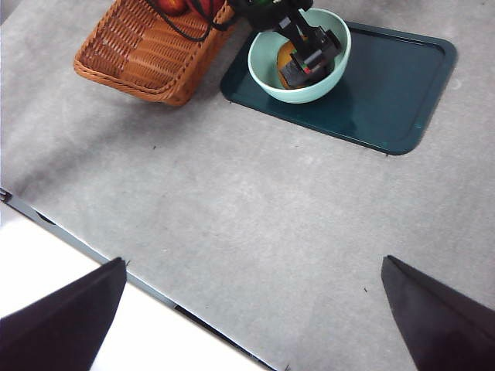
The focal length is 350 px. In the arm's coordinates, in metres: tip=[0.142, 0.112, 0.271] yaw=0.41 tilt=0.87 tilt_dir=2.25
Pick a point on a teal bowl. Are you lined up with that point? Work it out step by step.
Teal bowl: pixel (264, 50)
Spot straight below the gripper: (331, 325)
Gap right in the image ≈ -0.047 m
Gap up in the image ≈ 0.311 m
Image right, in the arm's axes = (cos(yaw), sin(yaw)) = (cos(0.41), sin(0.41)) = (0.917, 0.399)
Image up, in the arm's axes = (-sin(yaw), cos(yaw)) = (-0.399, 0.917)
Move = gap right × image right + gap up × image up = -0.047 × (0.917, 0.399) + 0.311 × (-0.399, 0.917) = (-0.167, 0.266) m
New position = tip + move = (0.142, 0.112) + (-0.167, 0.266) = (-0.025, 0.378) m
Length of the move = √((-0.167)² + 0.266²) = 0.314 m
Lined up (within 0.02 m)? 0.314 ≥ 0.02, so no
